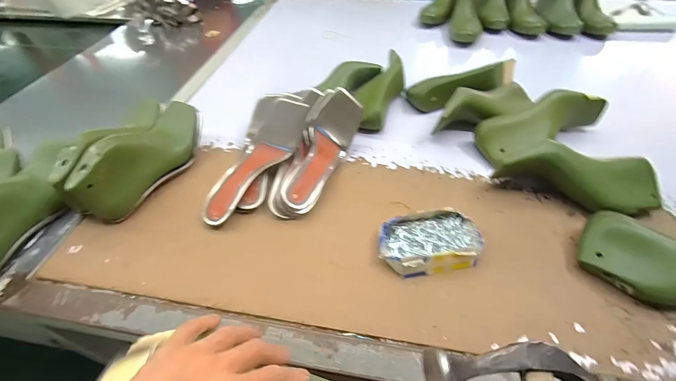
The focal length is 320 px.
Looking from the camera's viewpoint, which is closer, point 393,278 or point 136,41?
point 393,278

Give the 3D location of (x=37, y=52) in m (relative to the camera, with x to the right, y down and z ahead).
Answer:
(-1.178, -0.542, 1.253)

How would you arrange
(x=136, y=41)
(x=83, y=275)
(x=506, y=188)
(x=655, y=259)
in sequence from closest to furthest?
(x=655, y=259) < (x=83, y=275) < (x=506, y=188) < (x=136, y=41)

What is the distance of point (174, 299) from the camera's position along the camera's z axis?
398 mm

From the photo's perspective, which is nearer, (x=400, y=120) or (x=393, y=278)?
(x=393, y=278)

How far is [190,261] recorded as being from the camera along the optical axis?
1.418 ft

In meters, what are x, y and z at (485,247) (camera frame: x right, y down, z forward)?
(0.201, 0.078, 0.435)

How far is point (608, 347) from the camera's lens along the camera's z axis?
1.107 ft

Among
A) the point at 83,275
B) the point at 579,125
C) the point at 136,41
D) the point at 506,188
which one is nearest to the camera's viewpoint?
the point at 83,275

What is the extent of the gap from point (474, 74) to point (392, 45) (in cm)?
45.4

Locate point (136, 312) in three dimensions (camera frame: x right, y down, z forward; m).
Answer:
(-0.244, 0.147, 0.385)

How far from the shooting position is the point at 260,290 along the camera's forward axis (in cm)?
40.4

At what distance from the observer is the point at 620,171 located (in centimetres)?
44.0

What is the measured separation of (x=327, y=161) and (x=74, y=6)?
1218 mm

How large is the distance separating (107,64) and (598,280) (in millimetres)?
1453

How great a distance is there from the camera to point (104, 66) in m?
1.110

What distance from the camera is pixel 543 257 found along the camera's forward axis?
0.417 metres

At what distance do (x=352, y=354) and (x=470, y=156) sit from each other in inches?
15.14

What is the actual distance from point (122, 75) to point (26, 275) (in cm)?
97.4

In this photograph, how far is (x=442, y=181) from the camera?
51.9 cm

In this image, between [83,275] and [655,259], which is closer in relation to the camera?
[655,259]

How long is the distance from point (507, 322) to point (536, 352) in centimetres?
16.0

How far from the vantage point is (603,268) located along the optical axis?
15.03 inches
